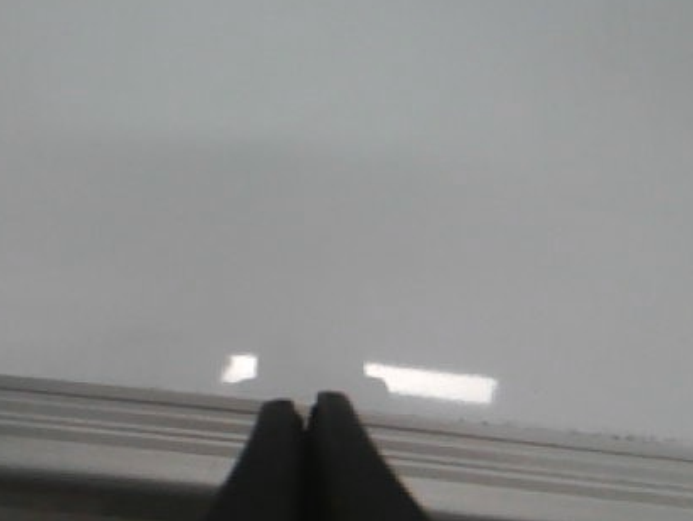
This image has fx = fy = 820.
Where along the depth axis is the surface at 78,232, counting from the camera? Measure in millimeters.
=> 177 millimeters
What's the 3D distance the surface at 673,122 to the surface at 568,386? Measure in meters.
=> 0.060 meters
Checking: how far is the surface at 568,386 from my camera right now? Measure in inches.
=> 7.1 inches
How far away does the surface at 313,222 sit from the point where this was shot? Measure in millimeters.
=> 178 millimeters
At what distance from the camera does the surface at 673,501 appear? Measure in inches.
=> 6.7 inches
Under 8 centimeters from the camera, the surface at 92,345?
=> no
